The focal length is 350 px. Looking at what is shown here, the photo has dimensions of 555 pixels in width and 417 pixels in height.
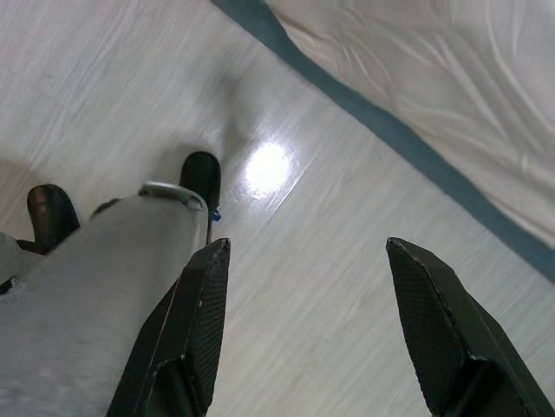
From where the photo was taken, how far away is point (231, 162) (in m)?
0.606

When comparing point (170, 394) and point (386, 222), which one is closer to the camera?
point (170, 394)

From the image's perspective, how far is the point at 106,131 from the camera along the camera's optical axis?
0.576m

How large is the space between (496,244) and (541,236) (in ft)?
1.232

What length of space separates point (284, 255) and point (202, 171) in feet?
0.726

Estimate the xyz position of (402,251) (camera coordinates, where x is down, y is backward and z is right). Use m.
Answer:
(0.014, -0.098, 0.035)

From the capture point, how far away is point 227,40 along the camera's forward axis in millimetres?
573

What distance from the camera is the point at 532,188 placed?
290 mm

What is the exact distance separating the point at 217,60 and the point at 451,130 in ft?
1.334

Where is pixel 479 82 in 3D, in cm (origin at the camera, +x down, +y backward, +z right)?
(-8.5, -24.5, 14.2)

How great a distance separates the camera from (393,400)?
2.449ft

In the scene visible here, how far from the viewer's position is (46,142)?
0.573 meters

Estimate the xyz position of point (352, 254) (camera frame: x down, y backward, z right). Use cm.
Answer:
(9.6, -66.2, 14.2)

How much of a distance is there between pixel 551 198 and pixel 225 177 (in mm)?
455

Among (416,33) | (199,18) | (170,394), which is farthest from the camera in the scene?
(199,18)

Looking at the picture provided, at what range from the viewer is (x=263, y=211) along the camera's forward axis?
62.9 centimetres

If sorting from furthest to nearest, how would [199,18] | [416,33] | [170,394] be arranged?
[199,18] → [416,33] → [170,394]

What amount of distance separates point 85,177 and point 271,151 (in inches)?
12.39

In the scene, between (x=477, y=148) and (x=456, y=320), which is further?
(x=477, y=148)

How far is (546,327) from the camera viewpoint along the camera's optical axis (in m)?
0.708

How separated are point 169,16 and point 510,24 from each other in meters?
0.511

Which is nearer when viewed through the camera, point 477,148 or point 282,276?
point 477,148

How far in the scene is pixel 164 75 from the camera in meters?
0.572
